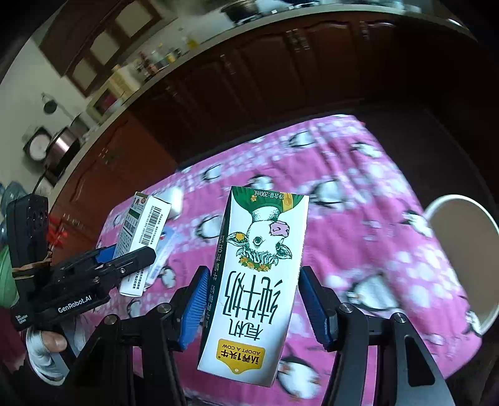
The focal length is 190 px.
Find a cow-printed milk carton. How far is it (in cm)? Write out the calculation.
Pixel: (256, 281)
Opposite edges: (210, 278), (296, 293)
Apparent size = √((296 - 210)² + (293 - 278)²) = 87 px
Real size ≈ 4.8 cm
Depth = focal length × real size / apparent size = 190 × 4.8 / 87 = 10.5 cm
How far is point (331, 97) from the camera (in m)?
0.973
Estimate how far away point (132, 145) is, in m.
1.060
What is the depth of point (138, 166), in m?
1.111
